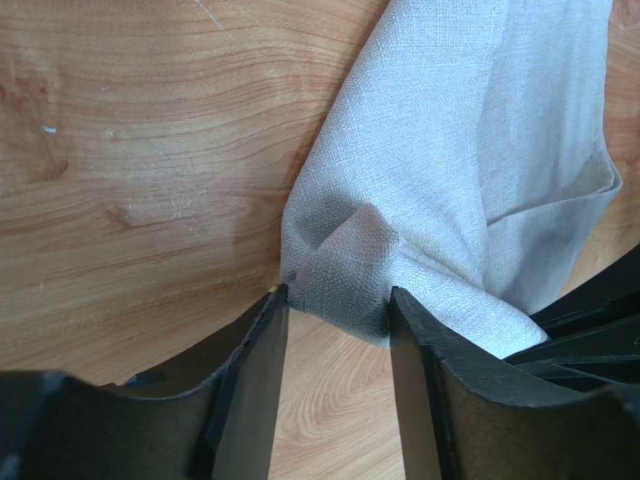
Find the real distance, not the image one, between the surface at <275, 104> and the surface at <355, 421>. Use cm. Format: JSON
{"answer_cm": 14.3}
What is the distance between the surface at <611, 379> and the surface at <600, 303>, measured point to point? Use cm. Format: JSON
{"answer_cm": 3.5}
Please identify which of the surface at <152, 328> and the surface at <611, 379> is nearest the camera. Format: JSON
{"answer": "surface at <152, 328>"}
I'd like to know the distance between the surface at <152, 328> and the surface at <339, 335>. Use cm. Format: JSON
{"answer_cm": 7.8}
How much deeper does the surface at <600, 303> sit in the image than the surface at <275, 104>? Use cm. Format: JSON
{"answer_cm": 5.8}
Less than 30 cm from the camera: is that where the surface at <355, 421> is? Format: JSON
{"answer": true}
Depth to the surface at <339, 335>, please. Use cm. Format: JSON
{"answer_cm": 18.2}
